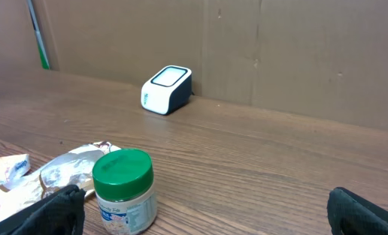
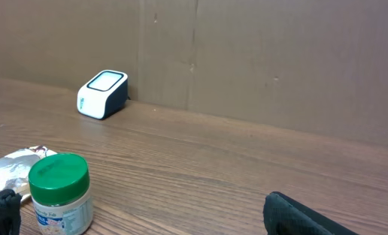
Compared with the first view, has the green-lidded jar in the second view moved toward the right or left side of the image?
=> left
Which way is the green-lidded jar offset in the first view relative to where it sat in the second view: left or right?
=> right
